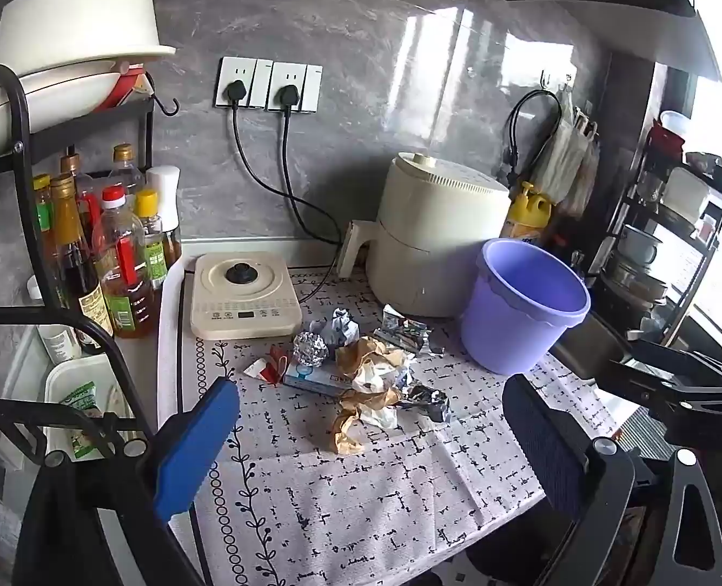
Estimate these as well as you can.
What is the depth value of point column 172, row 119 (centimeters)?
43.6 cm

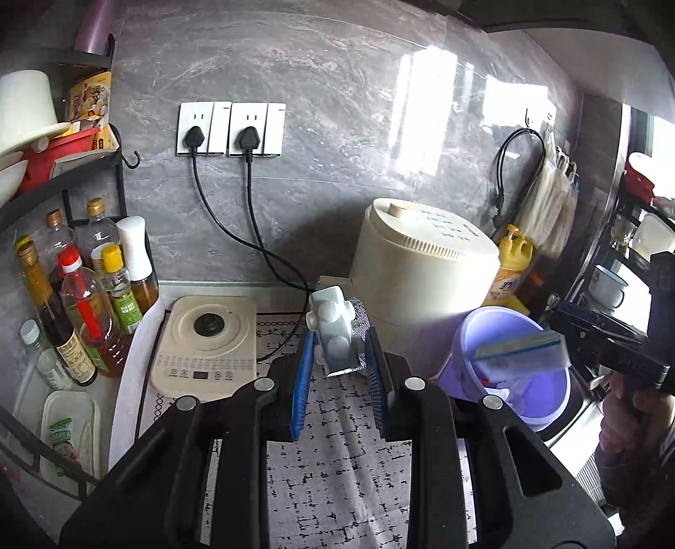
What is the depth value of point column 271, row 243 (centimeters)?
47.2 cm

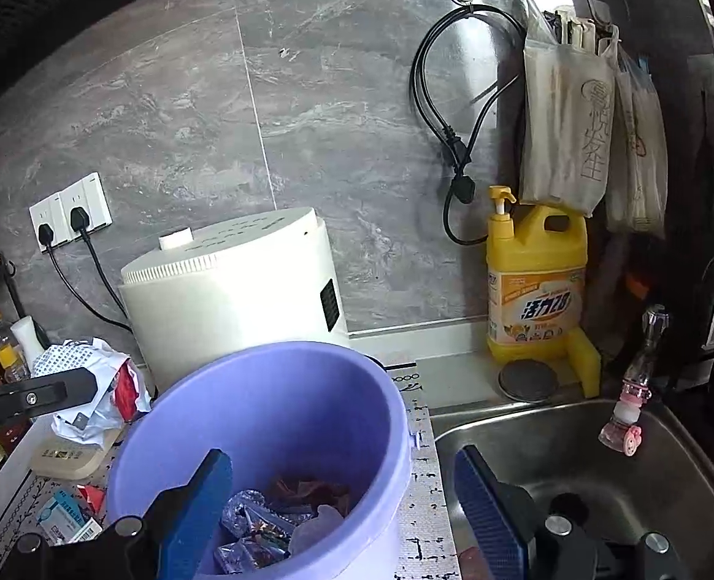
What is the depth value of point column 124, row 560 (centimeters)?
5.2 cm

